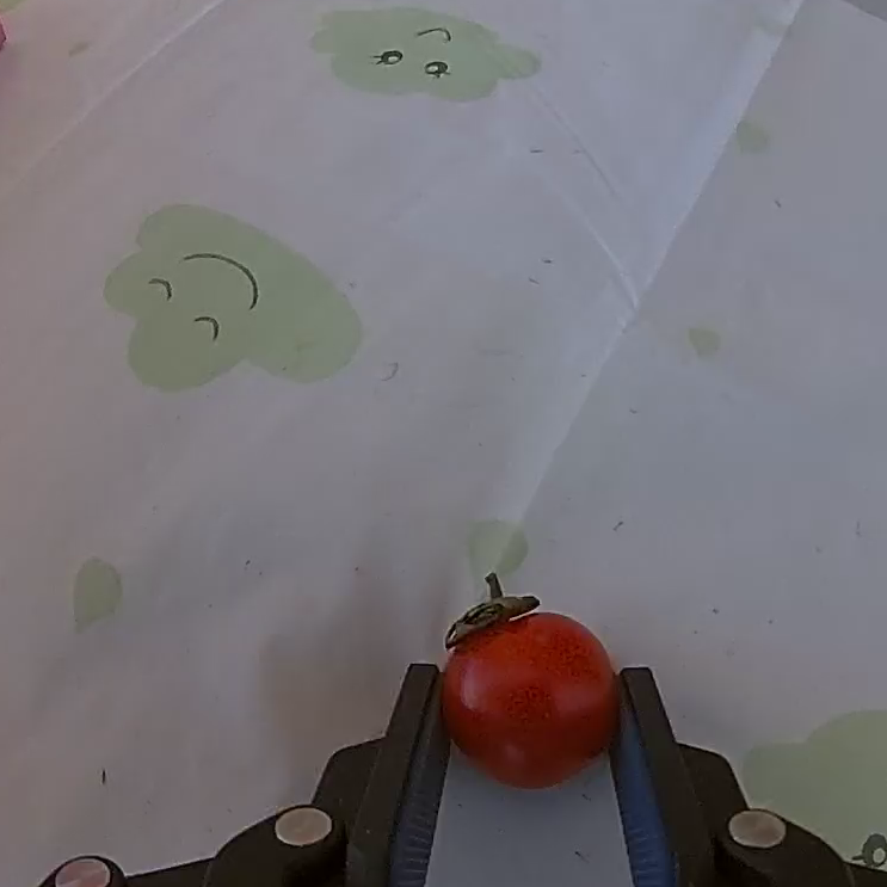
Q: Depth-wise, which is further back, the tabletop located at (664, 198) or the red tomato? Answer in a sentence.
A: Of the pair the tabletop and the red tomato, the one farther out is the tabletop.
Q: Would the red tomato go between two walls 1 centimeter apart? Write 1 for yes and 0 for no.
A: 0
